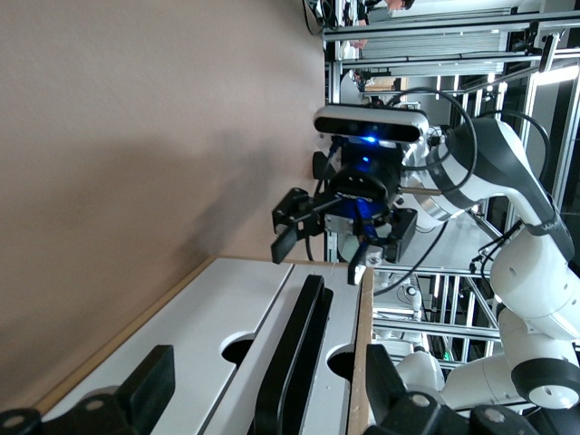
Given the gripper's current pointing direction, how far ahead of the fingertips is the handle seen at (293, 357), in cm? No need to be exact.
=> 7 cm
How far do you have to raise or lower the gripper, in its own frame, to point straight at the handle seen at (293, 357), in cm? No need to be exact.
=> down: 4 cm
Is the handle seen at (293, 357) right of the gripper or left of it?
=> right
